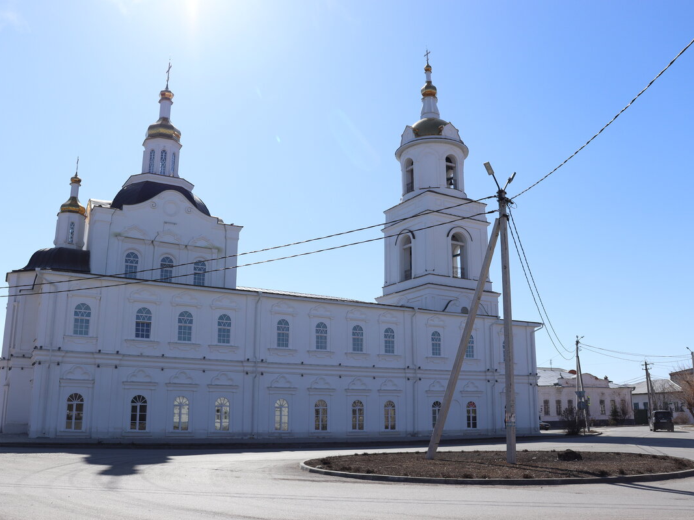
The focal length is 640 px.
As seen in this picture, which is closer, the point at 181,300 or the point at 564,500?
the point at 564,500

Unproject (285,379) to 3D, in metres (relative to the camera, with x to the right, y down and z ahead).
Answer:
(-2.95, 5.75, 30.65)

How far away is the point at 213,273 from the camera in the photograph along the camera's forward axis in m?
32.2

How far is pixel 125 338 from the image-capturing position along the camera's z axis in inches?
1075

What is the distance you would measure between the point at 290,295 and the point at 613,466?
69.2ft

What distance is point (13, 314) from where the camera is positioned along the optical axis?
103ft

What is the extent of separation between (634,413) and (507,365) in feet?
174

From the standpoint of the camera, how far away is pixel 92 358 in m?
26.4

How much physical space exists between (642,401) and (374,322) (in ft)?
181

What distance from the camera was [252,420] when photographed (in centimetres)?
2931

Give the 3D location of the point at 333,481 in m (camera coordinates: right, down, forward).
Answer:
(-0.26, 4.42, 12.67)

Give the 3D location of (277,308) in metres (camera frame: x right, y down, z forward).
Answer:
(-3.40, 2.37, 31.08)

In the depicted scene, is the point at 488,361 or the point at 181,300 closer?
the point at 181,300

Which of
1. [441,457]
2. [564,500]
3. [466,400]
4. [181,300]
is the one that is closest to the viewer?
[564,500]

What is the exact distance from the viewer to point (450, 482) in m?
12.5

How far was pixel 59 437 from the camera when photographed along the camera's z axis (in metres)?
25.1

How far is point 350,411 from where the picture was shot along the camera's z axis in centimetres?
3226

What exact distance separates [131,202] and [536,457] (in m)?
23.0

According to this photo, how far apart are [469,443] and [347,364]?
731 cm

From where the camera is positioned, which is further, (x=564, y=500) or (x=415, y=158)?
(x=415, y=158)

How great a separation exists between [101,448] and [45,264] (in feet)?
38.8

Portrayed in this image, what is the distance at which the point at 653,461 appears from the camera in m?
15.8

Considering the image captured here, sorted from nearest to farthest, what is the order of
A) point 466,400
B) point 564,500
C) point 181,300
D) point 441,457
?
1. point 564,500
2. point 441,457
3. point 181,300
4. point 466,400
